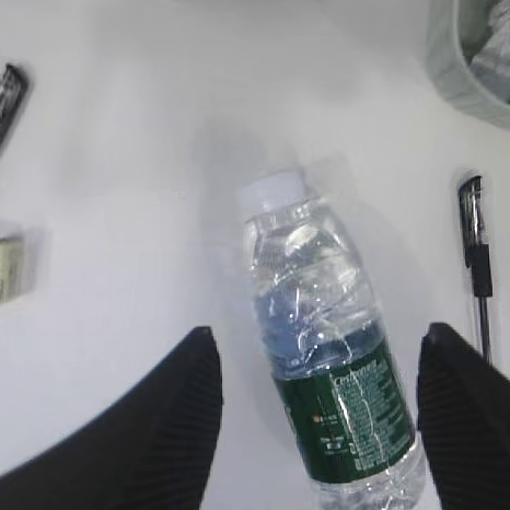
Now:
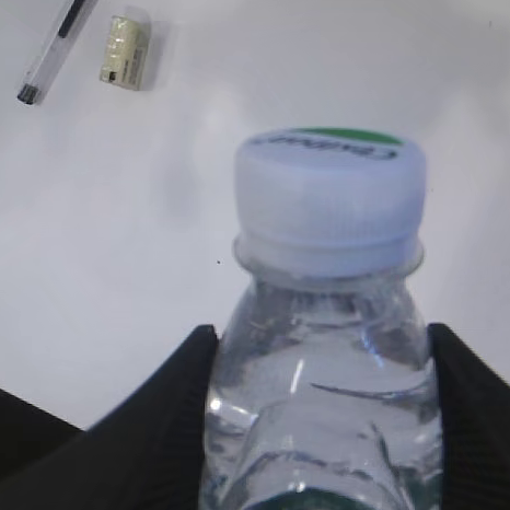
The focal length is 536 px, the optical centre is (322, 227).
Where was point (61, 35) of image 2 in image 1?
out of view
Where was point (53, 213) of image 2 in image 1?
out of view
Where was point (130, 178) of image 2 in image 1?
[24, 379]
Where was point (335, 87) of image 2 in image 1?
[211, 266]
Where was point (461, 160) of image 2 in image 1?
hidden
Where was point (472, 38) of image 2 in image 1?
[326, 209]
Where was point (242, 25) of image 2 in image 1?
[113, 223]
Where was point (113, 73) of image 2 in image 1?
out of view
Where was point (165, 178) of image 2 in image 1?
[59, 374]
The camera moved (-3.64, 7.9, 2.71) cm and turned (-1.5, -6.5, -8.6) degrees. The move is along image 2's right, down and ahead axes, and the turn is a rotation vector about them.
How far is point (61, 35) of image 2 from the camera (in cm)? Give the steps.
Match in image 1: out of view, so can't triangulate
Depth ~ 28.3 cm
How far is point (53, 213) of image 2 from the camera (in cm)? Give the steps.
Match in image 1: out of view, so can't triangulate
Depth ~ 29.6 cm
